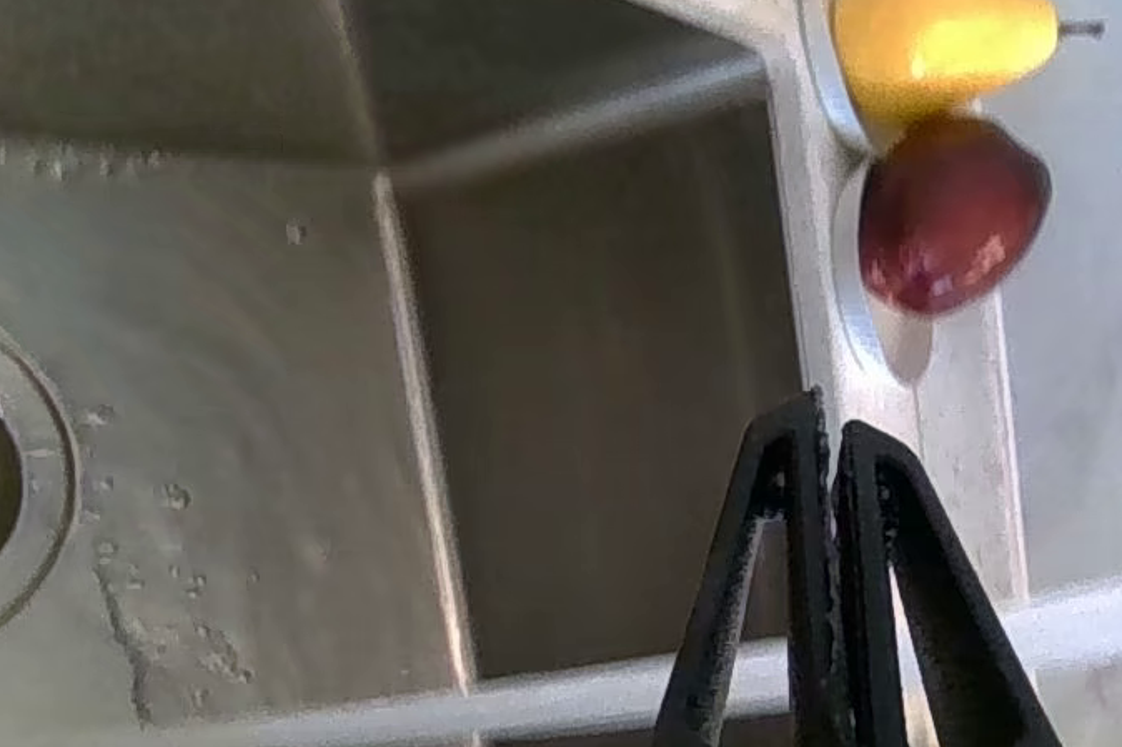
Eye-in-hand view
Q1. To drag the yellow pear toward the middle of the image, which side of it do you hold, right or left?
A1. Left.

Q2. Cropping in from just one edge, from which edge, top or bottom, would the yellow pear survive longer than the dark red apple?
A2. Bottom.

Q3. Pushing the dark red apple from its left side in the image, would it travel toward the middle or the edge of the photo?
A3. The edge.

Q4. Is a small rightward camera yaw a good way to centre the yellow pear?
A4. Yes.

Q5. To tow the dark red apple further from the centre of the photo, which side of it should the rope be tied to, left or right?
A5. Right.

